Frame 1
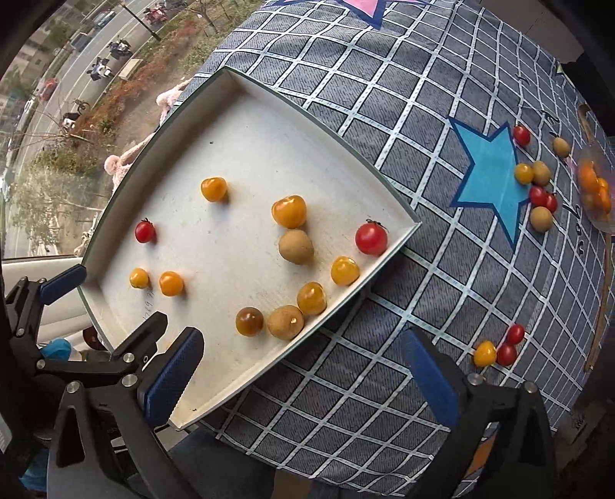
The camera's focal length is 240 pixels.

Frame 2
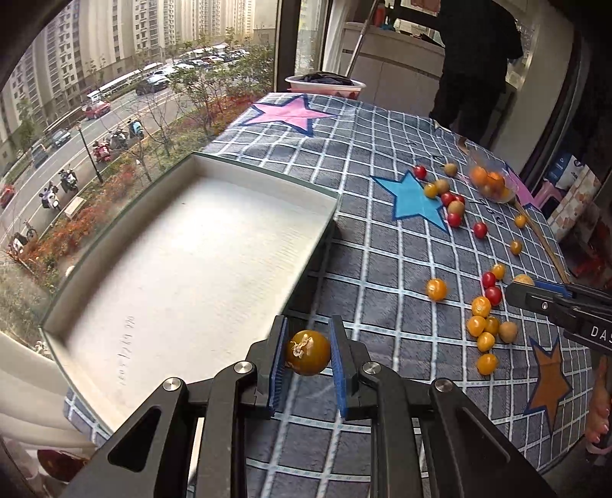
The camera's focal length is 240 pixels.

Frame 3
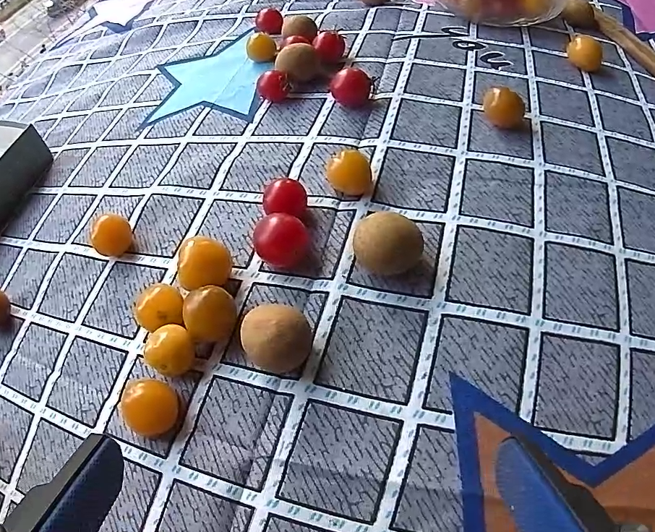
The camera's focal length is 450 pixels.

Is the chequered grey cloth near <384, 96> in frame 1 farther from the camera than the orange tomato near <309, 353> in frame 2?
yes
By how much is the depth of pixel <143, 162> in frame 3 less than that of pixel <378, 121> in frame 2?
217 millimetres
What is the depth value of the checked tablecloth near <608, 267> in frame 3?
163 millimetres
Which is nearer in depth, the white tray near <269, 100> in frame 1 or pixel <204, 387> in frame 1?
the white tray near <269, 100> in frame 1
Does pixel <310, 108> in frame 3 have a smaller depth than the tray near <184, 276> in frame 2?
no
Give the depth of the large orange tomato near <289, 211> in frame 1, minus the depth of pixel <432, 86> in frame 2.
-905 millimetres
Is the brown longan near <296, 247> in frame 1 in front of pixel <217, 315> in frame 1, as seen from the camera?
yes
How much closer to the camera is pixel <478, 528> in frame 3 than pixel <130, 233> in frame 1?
83 millimetres
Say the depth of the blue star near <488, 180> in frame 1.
156 millimetres
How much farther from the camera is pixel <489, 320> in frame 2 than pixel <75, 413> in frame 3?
27 millimetres
